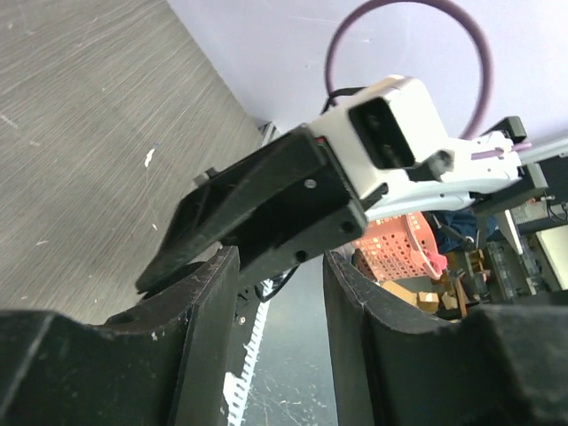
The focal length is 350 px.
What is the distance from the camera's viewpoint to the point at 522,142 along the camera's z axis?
1.352ft

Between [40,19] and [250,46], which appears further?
[250,46]

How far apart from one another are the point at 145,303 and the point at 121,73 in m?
0.44

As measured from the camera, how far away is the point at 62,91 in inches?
14.17

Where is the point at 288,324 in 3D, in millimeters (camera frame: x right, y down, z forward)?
(8, 183, 580)

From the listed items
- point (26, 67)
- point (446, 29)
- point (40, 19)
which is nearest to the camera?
point (26, 67)

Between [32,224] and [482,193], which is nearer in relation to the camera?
[32,224]

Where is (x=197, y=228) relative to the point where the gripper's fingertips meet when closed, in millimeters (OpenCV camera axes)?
(-45, -9, 40)

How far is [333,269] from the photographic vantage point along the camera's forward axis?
0.12 metres

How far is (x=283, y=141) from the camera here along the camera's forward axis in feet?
0.62

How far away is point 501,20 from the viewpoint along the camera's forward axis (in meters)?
0.53

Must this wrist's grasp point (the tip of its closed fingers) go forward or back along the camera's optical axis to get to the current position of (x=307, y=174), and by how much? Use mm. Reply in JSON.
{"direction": "forward", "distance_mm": 43}

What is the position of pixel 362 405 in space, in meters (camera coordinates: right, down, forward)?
(0.017, 0.042, 0.077)

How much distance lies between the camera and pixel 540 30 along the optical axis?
0.53m

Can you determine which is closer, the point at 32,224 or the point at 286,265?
the point at 286,265

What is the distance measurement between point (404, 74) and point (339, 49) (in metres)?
0.13

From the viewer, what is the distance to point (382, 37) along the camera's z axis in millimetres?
592

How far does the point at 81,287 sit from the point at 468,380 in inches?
13.79

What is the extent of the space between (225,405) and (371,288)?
0.39 meters

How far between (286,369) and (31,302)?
370 millimetres

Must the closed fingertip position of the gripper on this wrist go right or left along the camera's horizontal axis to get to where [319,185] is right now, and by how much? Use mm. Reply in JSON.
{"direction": "right", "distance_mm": 24}

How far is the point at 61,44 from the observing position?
14.80 inches

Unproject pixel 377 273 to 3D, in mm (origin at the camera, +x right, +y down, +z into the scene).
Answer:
(268, 170, 998)

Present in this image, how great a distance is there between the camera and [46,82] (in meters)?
0.35

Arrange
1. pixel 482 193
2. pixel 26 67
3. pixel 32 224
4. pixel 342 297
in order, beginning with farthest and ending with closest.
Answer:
1. pixel 482 193
2. pixel 26 67
3. pixel 32 224
4. pixel 342 297

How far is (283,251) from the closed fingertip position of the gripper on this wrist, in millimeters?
50

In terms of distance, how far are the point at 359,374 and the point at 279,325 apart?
0.50 metres
